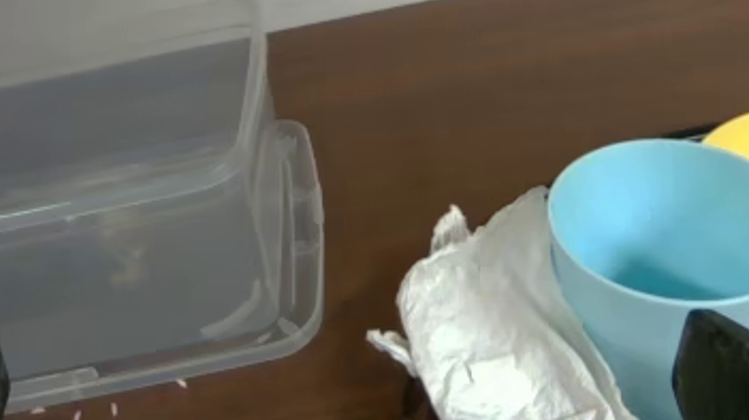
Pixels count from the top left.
**Question:** Relative to the light-blue cup, is the camera's pointing error a rightward one?
**Answer:** No

**Question:** If this photo were cropped to just its right half, would most of the light-blue cup survive the crop?
**Answer:** Yes

**Question:** To centre the white napkin at (506,363) in the photo, should the white napkin at (506,363) be slid right or left, as seen from the camera?
**Answer:** Left

